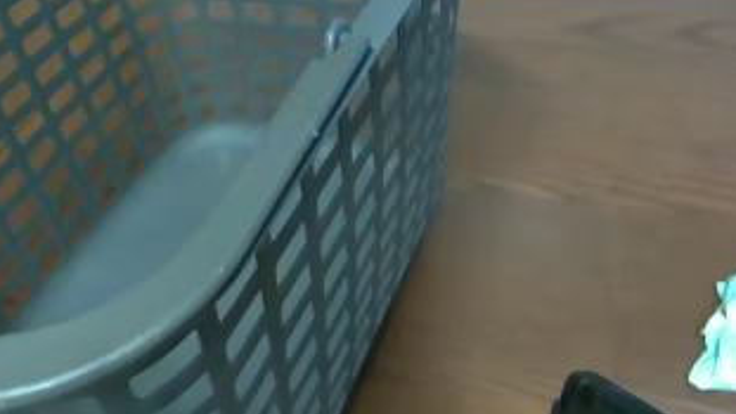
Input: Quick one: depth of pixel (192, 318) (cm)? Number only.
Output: 18.6
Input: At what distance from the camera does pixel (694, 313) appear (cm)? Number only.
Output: 52.3
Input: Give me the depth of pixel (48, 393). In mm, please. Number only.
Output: 167
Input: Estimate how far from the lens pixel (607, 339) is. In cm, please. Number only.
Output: 51.2
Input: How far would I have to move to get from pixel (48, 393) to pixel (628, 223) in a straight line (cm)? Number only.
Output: 48.6
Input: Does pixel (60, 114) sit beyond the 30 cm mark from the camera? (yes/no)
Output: yes
